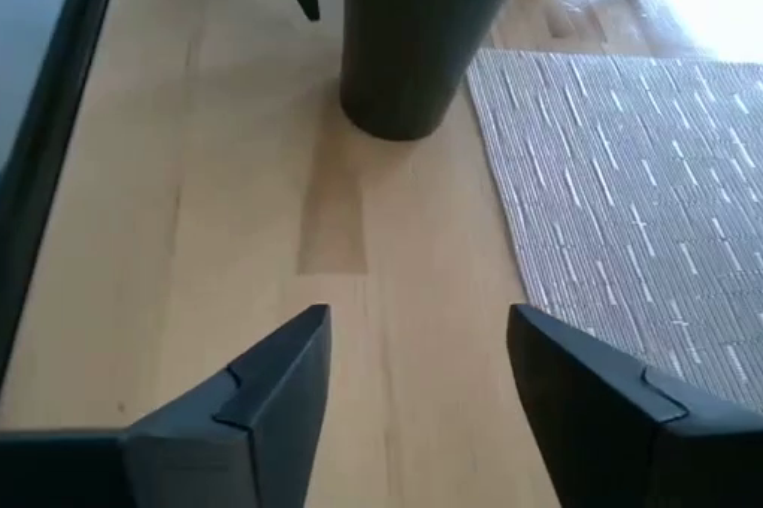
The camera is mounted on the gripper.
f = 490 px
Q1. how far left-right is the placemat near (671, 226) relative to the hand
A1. Right: 14.6 cm

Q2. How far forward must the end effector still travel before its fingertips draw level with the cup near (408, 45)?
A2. 12.6 cm

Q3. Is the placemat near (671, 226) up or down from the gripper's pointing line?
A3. Down

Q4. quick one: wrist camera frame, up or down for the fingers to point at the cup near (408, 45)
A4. Up

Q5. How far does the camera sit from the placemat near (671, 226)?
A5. 25.8 cm

